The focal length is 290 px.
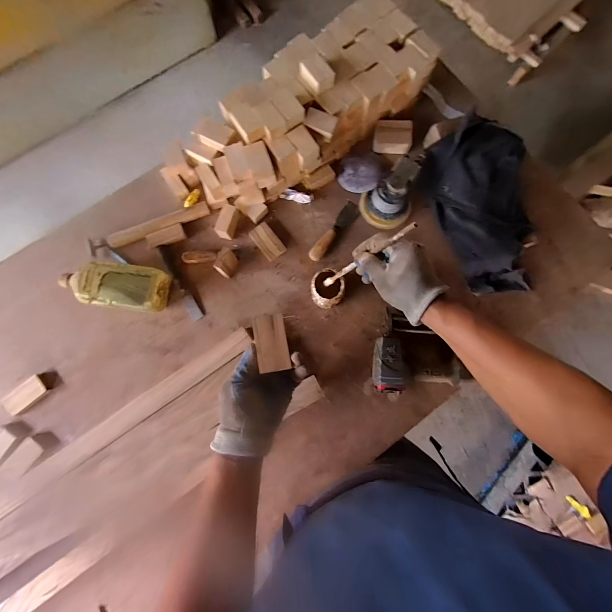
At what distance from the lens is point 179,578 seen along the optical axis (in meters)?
0.30

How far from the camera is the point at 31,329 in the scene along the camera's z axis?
0.63m

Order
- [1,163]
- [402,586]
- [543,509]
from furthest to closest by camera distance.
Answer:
[1,163], [543,509], [402,586]

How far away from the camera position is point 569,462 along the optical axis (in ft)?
1.01

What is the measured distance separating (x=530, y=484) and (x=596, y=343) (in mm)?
709

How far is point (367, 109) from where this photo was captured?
0.62m

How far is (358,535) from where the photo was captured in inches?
11.03

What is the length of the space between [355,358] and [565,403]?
36.7cm

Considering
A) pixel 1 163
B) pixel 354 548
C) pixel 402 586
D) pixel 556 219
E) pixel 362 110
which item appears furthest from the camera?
pixel 1 163

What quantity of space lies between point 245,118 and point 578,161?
1626mm

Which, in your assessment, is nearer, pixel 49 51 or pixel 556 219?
pixel 556 219

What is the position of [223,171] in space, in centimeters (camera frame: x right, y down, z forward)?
(-16.6, -27.3, 59.1)

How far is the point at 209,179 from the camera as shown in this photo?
2.032 feet

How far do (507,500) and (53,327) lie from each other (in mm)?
1574

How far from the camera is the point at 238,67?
159.7cm

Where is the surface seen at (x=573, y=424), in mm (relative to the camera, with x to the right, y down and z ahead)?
(274, 122, 299)

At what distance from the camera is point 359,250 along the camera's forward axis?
1.472ft

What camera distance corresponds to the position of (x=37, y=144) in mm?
1338

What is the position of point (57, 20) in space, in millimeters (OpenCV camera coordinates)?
(-996, -1144, 1168)

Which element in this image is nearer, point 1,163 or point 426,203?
point 426,203

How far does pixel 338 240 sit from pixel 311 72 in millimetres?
332

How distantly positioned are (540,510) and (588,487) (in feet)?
3.78

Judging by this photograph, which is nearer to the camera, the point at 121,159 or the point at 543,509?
the point at 543,509
